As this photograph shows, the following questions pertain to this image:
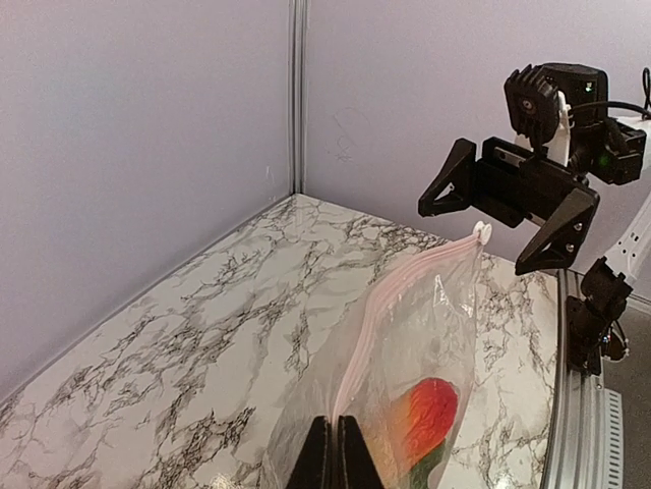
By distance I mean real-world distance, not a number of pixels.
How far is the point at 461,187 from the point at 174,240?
56.5cm

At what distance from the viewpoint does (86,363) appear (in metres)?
0.434

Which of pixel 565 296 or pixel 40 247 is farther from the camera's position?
pixel 565 296

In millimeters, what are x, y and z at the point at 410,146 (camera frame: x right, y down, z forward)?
(180, -241, 750)

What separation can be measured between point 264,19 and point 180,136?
33.7cm

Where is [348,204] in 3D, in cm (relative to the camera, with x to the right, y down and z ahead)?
(4.4, -12.6, 91.4)

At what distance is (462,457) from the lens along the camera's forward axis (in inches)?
13.87

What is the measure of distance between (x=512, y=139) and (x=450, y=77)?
0.594 ft

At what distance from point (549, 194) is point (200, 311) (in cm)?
53.0

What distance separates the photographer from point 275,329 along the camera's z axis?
1.738ft

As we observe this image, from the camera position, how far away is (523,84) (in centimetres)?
18.9

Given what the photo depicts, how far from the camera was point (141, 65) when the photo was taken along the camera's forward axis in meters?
0.451

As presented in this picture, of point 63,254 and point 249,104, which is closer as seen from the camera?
point 63,254

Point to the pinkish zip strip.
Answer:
[373, 308]

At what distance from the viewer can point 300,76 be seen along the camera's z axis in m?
0.790

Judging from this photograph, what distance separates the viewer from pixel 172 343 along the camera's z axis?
1.605ft

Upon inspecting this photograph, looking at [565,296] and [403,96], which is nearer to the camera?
[565,296]

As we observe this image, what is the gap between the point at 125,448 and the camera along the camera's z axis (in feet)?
1.100
